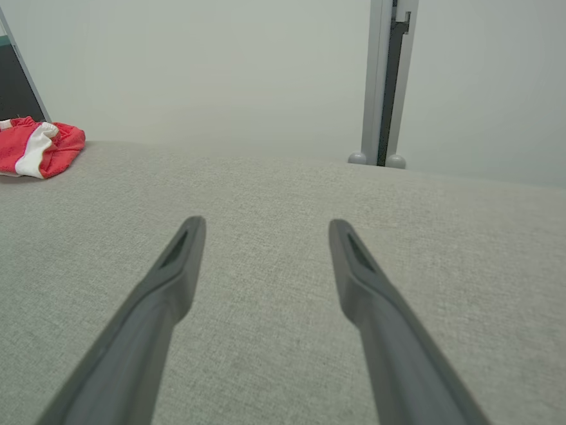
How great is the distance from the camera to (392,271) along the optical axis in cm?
23.3

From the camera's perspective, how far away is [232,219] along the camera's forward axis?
29.7cm

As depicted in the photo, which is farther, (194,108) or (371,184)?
(194,108)

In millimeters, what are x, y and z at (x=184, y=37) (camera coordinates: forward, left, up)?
(666, 212, 376)

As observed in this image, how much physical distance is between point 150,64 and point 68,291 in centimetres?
65.9

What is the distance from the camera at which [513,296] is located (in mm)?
209

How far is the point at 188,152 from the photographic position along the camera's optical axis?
47.8 centimetres

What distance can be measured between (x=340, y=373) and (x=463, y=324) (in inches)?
3.26

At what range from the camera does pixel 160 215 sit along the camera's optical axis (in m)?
0.311

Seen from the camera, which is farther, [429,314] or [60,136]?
[60,136]

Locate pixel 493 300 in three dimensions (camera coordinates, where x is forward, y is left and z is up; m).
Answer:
(0.208, -0.136, -0.057)

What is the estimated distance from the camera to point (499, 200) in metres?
0.310

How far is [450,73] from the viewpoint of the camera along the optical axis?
548mm

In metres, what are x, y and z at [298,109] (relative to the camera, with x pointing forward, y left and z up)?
(0.672, -0.031, 0.219)

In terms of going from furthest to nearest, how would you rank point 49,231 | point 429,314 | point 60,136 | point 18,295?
1. point 60,136
2. point 49,231
3. point 18,295
4. point 429,314

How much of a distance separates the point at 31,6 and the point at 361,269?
41.88 inches

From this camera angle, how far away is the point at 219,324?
204mm

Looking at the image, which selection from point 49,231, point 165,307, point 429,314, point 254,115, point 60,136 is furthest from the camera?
point 254,115

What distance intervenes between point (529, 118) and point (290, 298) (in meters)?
0.568

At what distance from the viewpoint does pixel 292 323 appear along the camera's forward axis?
20.2 cm

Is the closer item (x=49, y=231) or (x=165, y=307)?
(x=165, y=307)

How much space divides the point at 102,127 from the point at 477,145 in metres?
0.955

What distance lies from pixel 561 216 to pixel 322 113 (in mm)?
462
